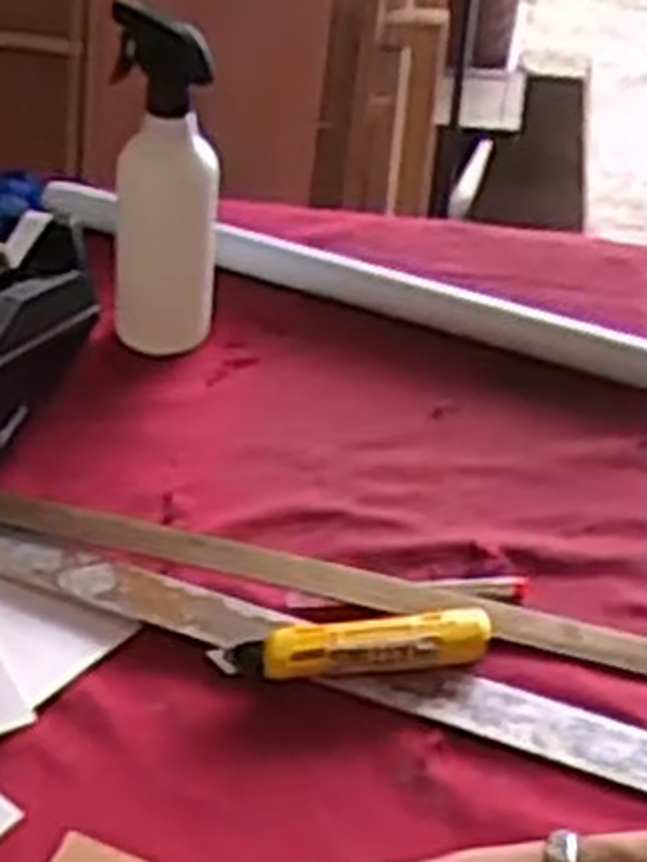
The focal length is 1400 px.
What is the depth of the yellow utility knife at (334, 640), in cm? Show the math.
Opposite edges: (210, 661), (492, 635)
Actual size parallel to the image plane ≈ 15.8 cm
Apparent size = √((492 - 210)² + (661 - 635)²) = 283 px
Depth = focal length × actual size / apparent size = 1400 × 15.8 / 283 = 78.2 cm
